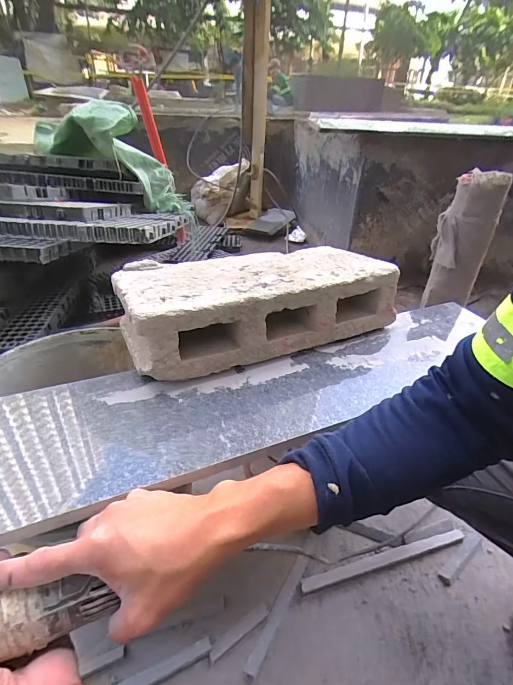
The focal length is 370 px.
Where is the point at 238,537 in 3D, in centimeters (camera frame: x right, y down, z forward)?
(-1.3, 14.4, 27.6)

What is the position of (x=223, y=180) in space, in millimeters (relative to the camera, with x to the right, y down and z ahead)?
(-196, -965, 2208)

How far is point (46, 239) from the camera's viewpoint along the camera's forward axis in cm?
74.0

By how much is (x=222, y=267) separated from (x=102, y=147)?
2.604 feet

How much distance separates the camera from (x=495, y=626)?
0.561 meters

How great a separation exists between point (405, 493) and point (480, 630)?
0.448 m

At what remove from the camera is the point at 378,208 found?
4.609ft

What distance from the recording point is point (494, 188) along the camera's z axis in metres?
0.684

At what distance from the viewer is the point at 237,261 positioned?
1.970 ft

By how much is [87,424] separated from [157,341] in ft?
0.379

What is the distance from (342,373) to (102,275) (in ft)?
4.171

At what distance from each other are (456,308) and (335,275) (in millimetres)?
303

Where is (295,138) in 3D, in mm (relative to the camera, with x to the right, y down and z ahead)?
(240, -1264, 2279)

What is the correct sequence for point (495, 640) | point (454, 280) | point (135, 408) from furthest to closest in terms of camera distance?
point (454, 280) → point (495, 640) → point (135, 408)

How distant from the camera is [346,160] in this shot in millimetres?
1476

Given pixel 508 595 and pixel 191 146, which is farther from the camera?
pixel 191 146

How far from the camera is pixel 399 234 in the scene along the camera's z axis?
1.466 meters

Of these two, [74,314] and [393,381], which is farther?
[74,314]

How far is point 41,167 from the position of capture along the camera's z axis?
1.125 meters

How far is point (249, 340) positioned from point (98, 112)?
3.237 feet

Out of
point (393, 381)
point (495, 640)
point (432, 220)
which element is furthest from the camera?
point (432, 220)

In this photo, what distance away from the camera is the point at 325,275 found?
53.2cm

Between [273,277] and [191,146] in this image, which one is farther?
[191,146]
